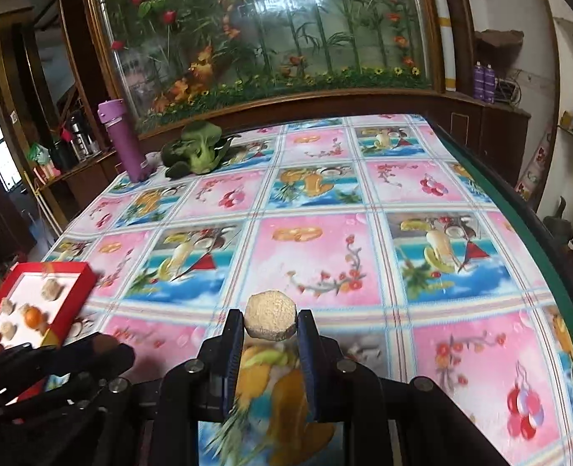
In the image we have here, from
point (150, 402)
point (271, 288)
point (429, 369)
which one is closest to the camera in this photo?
point (150, 402)

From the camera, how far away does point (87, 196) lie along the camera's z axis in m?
1.327

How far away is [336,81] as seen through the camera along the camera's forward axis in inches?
43.77

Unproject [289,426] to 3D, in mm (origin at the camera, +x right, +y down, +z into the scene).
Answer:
(4, 118, 126)

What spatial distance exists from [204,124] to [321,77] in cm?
94.0

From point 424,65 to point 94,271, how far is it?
153.5 centimetres

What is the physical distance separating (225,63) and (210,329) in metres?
1.320

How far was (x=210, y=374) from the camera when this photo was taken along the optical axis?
7.1 centimetres

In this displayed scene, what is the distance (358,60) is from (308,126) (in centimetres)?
90.1

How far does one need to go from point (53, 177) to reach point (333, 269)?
6.734 ft

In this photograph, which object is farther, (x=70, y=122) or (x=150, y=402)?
(x=70, y=122)

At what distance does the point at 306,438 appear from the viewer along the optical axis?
0.118m

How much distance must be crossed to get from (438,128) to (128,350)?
62.6cm

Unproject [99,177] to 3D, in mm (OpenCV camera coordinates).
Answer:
(-1121, -358, 1236)

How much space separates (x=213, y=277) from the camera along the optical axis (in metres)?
0.243

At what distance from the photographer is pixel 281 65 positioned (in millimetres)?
1105

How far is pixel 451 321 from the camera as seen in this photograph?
0.526 feet

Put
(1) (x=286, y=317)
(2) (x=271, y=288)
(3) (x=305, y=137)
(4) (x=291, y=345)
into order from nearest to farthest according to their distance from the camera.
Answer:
(1) (x=286, y=317) → (4) (x=291, y=345) → (2) (x=271, y=288) → (3) (x=305, y=137)

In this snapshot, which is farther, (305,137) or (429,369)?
(305,137)

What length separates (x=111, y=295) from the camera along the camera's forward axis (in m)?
0.243

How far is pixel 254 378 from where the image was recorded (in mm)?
156

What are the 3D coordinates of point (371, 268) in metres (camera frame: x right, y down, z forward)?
(0.077, 0.030, 0.220)

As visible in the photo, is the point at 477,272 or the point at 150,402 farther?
the point at 477,272
